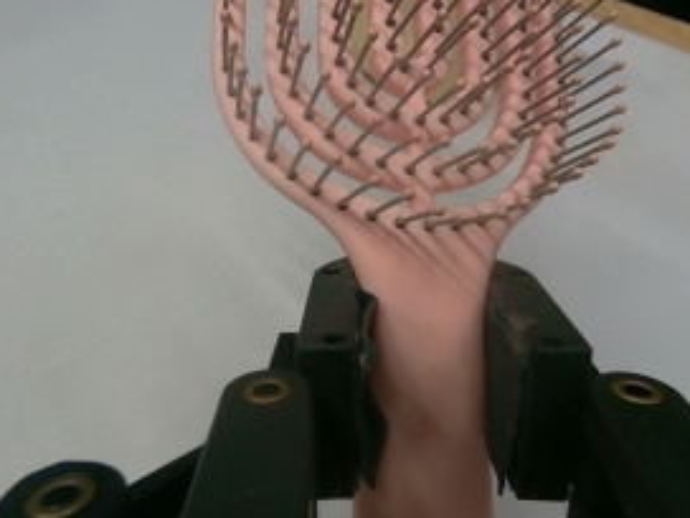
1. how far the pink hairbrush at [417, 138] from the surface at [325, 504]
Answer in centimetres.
Around 11.7 centimeters.
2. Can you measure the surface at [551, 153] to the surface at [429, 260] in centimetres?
Around 2.6 centimeters.
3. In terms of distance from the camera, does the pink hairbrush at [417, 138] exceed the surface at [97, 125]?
No.
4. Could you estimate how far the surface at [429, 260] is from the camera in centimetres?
Around 7.8 centimeters.
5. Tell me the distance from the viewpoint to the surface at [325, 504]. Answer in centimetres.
Around 15.6 centimeters.
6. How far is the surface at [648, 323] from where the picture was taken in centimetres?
Around 20.1 centimeters.
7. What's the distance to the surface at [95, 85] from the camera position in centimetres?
Around 30.8 centimeters.
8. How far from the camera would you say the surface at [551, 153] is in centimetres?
Around 8.4 centimeters.
